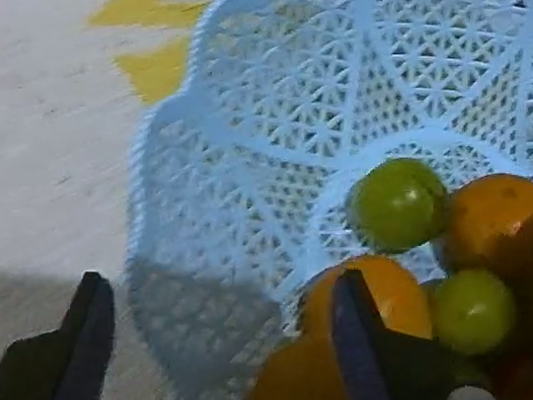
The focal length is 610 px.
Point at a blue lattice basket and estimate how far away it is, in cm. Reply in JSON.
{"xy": [438, 47], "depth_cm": 21.8}
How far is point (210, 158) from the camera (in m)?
0.18
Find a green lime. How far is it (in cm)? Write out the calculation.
Location: (401, 203)
Edges: (359, 234), (438, 178)
Apparent span = sqrt((438 - 359)**2 + (234 - 178)**2) = 97 px
Real span ~ 3.1 cm
Depth = focal length * real span / apparent span = 610 * 3.1 / 97 = 19.5 cm
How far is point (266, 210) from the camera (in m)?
0.19
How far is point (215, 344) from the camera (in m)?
0.15
